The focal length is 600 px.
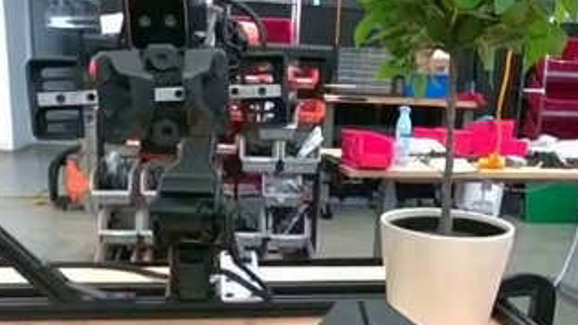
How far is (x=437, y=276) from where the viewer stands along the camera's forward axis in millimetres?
545

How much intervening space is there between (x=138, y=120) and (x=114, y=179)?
2.081 m

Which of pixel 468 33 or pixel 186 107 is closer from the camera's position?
pixel 186 107

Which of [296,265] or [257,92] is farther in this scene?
[296,265]

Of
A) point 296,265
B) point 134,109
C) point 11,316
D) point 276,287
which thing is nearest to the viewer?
point 134,109

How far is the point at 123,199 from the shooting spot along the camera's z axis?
233.7cm

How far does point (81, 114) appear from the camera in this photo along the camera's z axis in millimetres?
437

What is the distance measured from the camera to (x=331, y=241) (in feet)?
11.917

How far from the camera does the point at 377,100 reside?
3.650m

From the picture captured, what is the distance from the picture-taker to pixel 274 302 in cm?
68.3

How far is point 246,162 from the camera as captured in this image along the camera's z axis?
2233 mm

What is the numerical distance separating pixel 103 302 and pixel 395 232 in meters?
0.336

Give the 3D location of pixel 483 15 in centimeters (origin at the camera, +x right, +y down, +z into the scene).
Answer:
(17.1, -12.7, 53.1)

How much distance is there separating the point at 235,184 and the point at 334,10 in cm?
224.4

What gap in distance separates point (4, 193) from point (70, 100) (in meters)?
4.471

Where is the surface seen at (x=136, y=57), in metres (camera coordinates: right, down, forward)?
(-0.101, -0.069, 0.406)

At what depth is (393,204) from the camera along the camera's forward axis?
9.334 ft

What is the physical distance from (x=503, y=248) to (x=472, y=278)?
0.136ft

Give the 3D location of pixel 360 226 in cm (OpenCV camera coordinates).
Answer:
(48.9, 44.4, 402.1)

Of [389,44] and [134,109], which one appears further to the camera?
[389,44]

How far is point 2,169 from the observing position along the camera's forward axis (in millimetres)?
5081

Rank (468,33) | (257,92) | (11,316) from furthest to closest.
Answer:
(11,316) → (468,33) → (257,92)

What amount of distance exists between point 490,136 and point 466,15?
2190 millimetres
